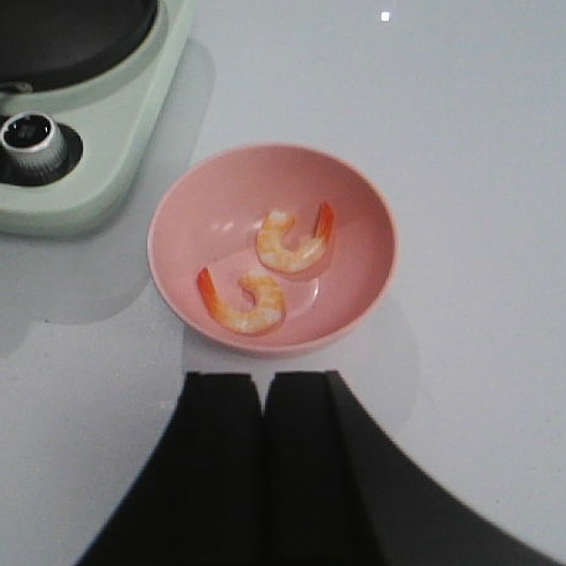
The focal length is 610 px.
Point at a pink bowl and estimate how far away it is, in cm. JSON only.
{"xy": [209, 216], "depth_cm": 36.8}
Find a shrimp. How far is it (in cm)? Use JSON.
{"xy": [268, 312], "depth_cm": 35.3}
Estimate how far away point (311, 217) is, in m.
0.38
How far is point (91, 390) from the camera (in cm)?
34.7
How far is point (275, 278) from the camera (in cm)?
36.8
